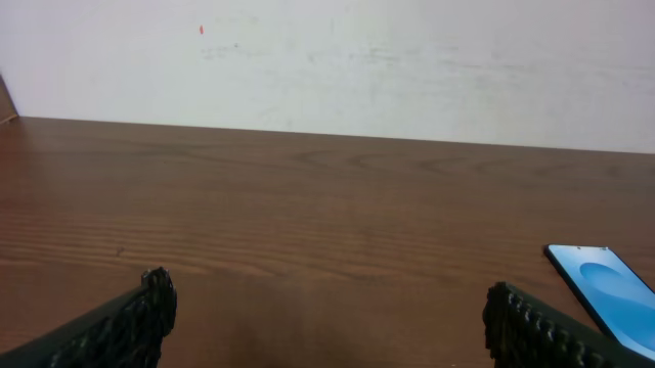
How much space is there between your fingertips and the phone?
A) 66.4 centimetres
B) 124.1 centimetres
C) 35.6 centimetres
C) 35.6 centimetres
